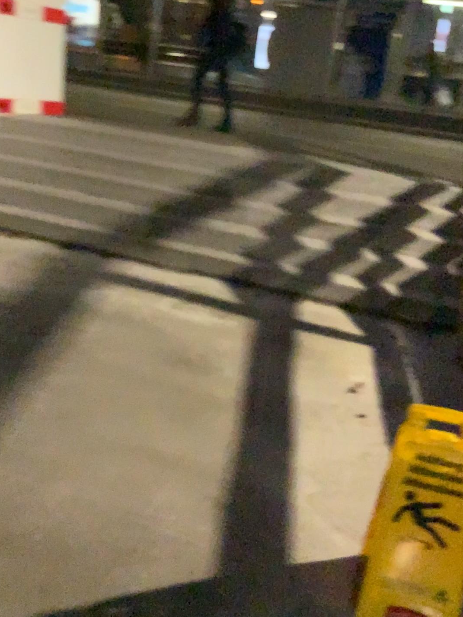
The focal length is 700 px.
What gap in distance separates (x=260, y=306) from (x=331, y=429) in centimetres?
184

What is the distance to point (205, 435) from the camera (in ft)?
9.76

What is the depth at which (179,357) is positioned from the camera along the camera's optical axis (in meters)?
3.78

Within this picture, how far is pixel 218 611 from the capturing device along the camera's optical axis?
77.1 inches

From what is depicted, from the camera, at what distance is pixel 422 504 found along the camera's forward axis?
2016 millimetres

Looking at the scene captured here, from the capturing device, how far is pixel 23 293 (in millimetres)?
4458

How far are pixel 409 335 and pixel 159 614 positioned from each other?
313 cm

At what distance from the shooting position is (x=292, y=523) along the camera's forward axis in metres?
2.44

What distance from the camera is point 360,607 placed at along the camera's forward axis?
199cm

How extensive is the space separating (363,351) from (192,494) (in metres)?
2.02

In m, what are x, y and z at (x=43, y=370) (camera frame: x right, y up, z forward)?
(-0.91, -0.30, 3.35)

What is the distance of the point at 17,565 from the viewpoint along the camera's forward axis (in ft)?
6.63

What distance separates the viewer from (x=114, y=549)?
2.15m

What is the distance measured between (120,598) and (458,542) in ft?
3.18

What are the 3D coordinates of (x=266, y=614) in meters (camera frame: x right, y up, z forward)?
(0.10, -0.87, 1.98)

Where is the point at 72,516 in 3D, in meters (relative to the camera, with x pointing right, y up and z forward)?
(-0.52, -0.69, 2.28)

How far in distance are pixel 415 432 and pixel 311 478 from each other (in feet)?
2.63
